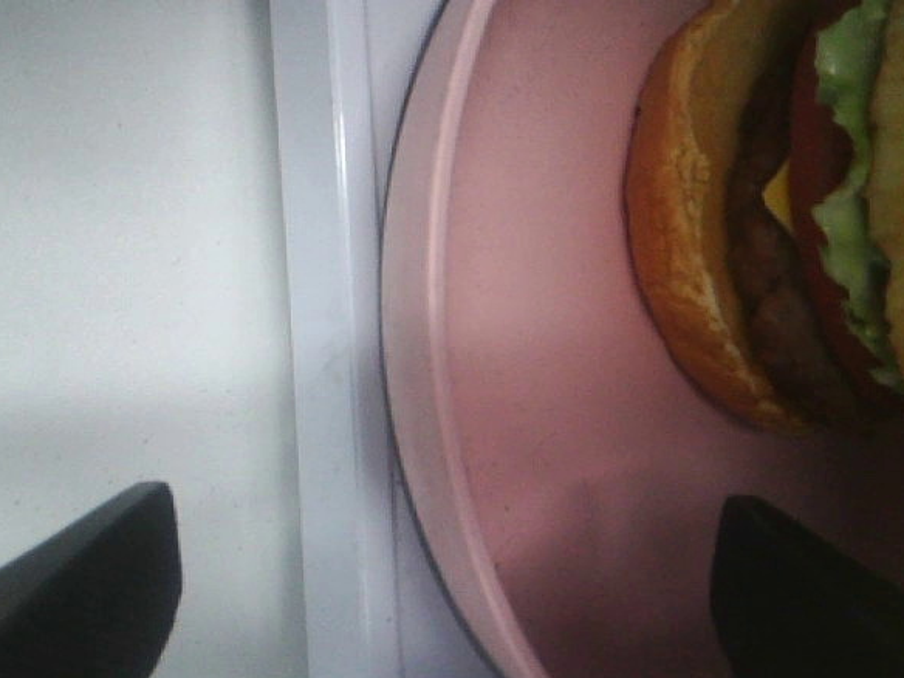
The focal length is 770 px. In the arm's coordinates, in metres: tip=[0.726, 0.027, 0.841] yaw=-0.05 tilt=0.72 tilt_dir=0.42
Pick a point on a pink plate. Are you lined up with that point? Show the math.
Pink plate: at (570, 471)
Going straight down, the gripper lands at: (361, 506)
Error right in the image ≈ 0.052 m
Error up in the image ≈ 0.000 m
Image right, in the arm's axes = (cos(yaw), sin(yaw)) = (cos(-0.05), sin(-0.05)) = (0.999, -0.050)
Image up, in the arm's axes = (-sin(yaw), cos(yaw)) = (0.050, 0.999)
Move = error right * image right + error up * image up = 0.052 * (0.999, -0.050) + 0.000 * (0.050, 0.999) = (0.052, -0.003) m
Target = tip + move = (0.726, 0.027) + (0.052, -0.003) = (0.778, 0.024) m
Length of the move = sqrt(0.052^2 + (-0.003)^2) = 0.052 m
Lined up (within 0.02 m)? 0.052 >= 0.02, so no
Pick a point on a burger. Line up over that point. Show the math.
Burger: at (787, 189)
Going straight down, the gripper lands at: (361, 506)
Error right in the image ≈ 0.074 m
Error up in the image ≈ 0.060 m
Image right, in the arm's axes = (cos(yaw), sin(yaw)) = (cos(-0.05), sin(-0.05)) = (0.999, -0.050)
Image up, in the arm's axes = (-sin(yaw), cos(yaw)) = (0.050, 0.999)
Move = error right * image right + error up * image up = 0.074 * (0.999, -0.050) + 0.060 * (0.050, 0.999) = (0.077, 0.056) m
Target = tip + move = (0.726, 0.027) + (0.077, 0.056) = (0.803, 0.083) m
Length of the move = sqrt(0.077^2 + 0.056^2) = 0.095 m
Already lined up (within 0.02 m)? 0.095 >= 0.02, so no
